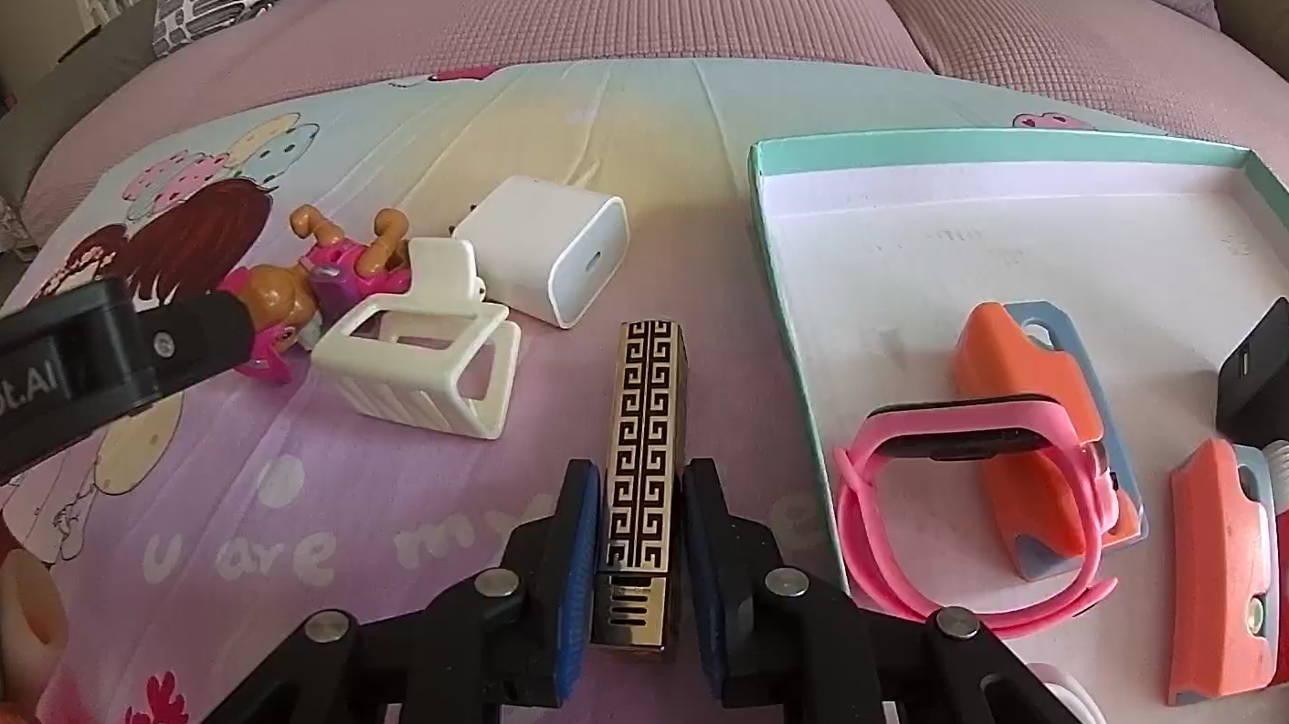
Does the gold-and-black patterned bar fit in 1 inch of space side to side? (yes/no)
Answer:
Yes
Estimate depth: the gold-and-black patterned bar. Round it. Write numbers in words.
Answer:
Four inches
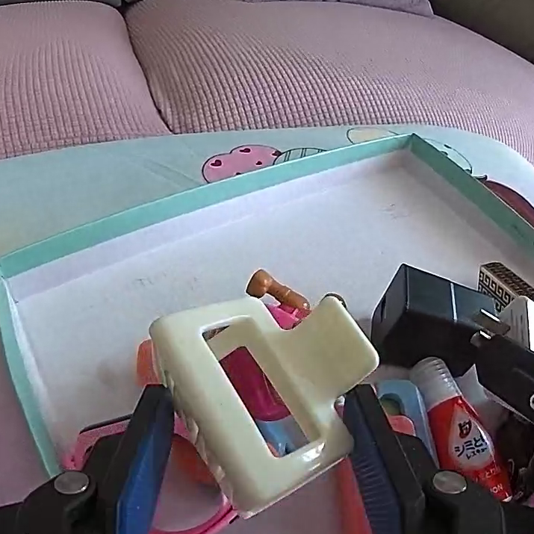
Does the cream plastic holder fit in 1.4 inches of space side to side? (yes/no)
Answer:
No
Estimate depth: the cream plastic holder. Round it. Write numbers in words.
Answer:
Four inches
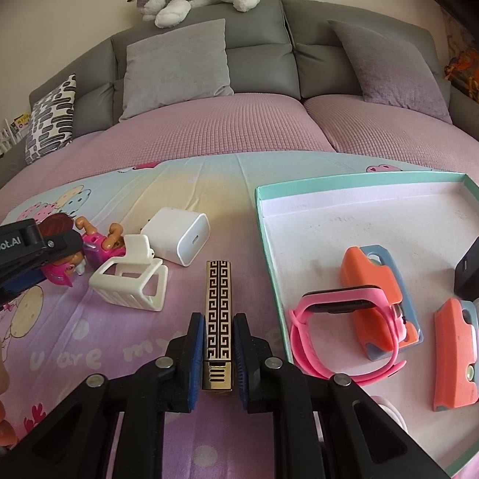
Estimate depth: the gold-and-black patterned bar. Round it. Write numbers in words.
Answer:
Five inches
